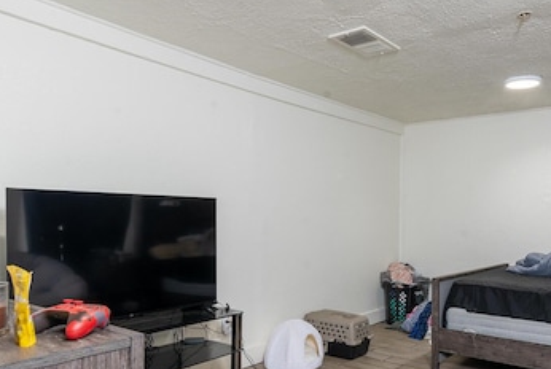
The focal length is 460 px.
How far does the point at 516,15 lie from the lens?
239 centimetres

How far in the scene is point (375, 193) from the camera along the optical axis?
5.01 m

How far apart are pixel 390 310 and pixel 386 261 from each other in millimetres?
593

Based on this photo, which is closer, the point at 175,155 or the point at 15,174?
the point at 15,174

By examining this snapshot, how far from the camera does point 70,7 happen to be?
107 inches

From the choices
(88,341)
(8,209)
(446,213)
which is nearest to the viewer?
(88,341)

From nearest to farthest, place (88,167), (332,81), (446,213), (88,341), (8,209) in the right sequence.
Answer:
(88,341)
(8,209)
(88,167)
(332,81)
(446,213)

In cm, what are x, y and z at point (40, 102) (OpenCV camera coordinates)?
(-122, -42, 268)

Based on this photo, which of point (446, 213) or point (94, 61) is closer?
point (94, 61)

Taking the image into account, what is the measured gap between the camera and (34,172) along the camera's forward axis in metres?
2.64

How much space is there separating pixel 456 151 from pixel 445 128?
0.32m

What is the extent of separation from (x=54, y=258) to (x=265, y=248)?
1.70 m

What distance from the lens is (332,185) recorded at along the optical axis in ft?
14.6

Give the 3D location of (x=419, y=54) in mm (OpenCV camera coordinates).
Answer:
(991, -873, 3059)

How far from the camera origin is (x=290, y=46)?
3061 mm

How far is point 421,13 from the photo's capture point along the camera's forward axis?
2447 millimetres

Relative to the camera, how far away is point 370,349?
12.9ft

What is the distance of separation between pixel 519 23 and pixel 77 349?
2659 millimetres

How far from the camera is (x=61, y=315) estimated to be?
1.15m

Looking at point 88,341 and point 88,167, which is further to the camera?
point 88,167

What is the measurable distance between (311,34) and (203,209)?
128 centimetres

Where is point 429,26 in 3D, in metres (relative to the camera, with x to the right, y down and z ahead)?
(0.90, -0.91, 2.60)

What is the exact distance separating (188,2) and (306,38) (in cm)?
74
